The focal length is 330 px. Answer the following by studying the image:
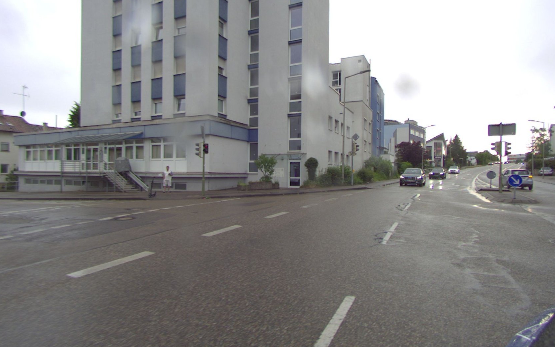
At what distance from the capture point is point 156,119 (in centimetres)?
2457

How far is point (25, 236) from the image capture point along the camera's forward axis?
724 centimetres

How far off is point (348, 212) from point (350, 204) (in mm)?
2239

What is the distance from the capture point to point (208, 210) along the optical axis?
11.0m

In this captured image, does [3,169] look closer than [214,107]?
No

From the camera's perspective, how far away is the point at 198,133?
22697mm

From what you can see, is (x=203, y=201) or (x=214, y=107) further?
(x=214, y=107)

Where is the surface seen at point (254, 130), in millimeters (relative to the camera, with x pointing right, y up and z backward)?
(-1904, 3412, -26916)

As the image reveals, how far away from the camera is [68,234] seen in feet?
24.0

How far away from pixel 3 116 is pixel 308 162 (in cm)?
4679

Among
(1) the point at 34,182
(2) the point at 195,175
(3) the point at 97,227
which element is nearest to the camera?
(3) the point at 97,227

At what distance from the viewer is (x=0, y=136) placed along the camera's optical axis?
41.9 m

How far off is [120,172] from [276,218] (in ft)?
67.0

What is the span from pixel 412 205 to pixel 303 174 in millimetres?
12466

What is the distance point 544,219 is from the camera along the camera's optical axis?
10172 millimetres

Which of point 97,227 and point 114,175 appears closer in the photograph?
point 97,227

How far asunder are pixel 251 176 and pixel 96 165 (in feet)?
39.6

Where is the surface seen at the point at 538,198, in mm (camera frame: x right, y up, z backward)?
(13381, -1218, -17506)

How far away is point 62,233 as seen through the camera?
7.31 m

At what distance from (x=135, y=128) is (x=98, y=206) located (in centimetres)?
1331

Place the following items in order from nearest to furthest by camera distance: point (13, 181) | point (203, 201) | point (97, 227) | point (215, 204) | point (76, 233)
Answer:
1. point (76, 233)
2. point (97, 227)
3. point (215, 204)
4. point (203, 201)
5. point (13, 181)

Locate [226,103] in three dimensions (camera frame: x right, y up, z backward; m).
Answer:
(-3.87, 5.06, -24.46)

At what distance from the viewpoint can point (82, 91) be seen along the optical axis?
28.2 metres
